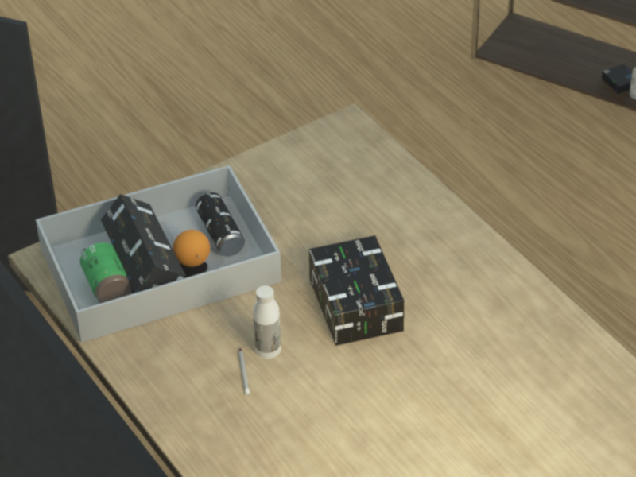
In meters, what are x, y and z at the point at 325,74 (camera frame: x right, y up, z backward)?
(0.022, 0.473, -4.970)

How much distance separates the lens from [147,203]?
320.3 cm

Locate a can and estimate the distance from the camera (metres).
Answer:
(219, 224), 3.182 metres

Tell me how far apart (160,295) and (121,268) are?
0.320 feet

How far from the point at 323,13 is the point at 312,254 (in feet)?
7.261

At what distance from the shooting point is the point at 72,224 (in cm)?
320.6

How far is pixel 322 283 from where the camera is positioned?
303.3 centimetres

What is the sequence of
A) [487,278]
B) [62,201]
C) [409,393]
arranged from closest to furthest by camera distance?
[409,393] → [487,278] → [62,201]

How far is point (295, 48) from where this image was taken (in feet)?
16.611

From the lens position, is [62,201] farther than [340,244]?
Yes

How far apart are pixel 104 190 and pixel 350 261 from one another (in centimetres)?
168.3

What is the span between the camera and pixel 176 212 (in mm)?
3284

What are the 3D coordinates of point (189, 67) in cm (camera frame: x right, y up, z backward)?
(-37.2, 49.5, -500.2)

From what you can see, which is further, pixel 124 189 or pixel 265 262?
pixel 124 189

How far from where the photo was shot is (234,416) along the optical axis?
291.4 cm

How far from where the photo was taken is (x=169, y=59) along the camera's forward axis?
5034 millimetres

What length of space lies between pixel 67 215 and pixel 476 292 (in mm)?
766

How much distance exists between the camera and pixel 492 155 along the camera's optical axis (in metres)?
4.697
